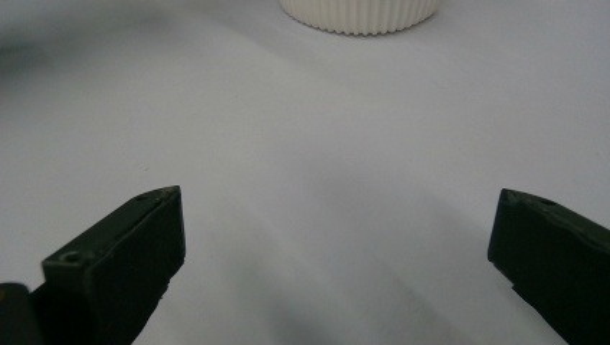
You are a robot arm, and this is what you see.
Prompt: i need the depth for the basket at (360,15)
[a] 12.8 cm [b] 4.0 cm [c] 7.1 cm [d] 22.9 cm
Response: d

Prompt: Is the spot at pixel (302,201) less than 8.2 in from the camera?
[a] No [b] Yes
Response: b

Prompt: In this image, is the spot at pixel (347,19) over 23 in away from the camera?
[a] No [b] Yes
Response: a

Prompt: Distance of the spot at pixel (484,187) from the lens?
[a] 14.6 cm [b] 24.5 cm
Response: a

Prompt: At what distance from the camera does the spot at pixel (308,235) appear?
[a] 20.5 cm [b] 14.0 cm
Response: b

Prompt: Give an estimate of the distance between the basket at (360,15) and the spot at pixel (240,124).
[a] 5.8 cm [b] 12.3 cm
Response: b

